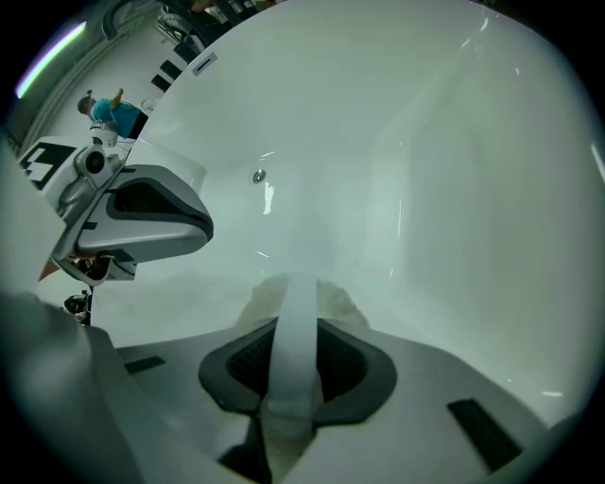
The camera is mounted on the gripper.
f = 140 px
Need depth of the surface at (257, 224) from the camera. -> 19.8 inches
Less than 20 inches between the lens and the surface at (426, 296)? Yes or no? -> Yes
What margin of depth does the surface at (200, 167) have over the surface at (234, 224)? -> 4.5 inches
